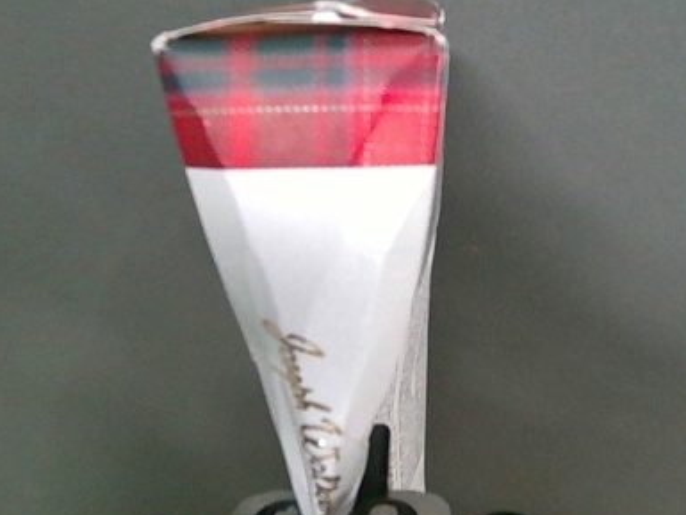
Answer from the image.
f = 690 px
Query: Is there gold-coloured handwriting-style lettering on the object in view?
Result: Yes, gold-coloured script runs along its white part.
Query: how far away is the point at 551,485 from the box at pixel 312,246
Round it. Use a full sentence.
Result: The actual distance between the box at pixel 312,246 and the point at 551,485 is close to 19 centimetres.
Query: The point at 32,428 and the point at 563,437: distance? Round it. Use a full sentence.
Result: Measured in 3D, the distance from the point at 32,428 to the point at 563,437 is 20 centimetres.
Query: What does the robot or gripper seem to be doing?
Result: It seems to be gripping or picking up a carton.
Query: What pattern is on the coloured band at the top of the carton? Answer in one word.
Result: Plaid
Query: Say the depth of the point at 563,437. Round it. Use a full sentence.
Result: From where the picture was taken, the point at 563,437 is about 25 centimetres away.
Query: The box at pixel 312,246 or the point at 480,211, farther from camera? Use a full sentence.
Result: Between the point at 480,211 and the box at pixel 312,246, the one that lies farther from the camera is the point at 480,211.
